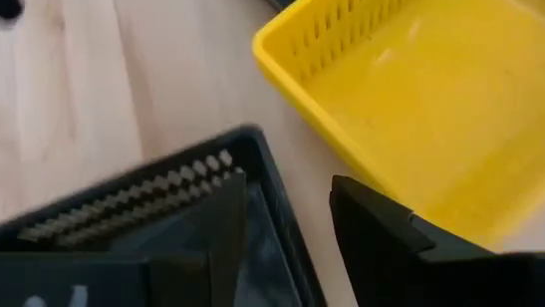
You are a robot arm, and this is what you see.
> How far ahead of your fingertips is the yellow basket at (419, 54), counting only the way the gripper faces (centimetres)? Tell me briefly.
Around 10.3 cm forward.
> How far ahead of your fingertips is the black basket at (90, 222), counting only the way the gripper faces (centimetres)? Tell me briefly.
Around 5.2 cm forward.
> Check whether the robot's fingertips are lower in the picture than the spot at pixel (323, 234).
No.
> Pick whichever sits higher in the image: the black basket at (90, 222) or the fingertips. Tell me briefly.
The fingertips are higher in the image.
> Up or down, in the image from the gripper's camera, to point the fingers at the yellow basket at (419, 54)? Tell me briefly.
It's up.
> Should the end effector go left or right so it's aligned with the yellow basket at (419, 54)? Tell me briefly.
For the yellow basket at (419, 54), it's right.
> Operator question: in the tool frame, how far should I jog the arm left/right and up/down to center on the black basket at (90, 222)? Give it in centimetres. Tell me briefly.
Shift 10.6 cm left and 5.4 cm down.
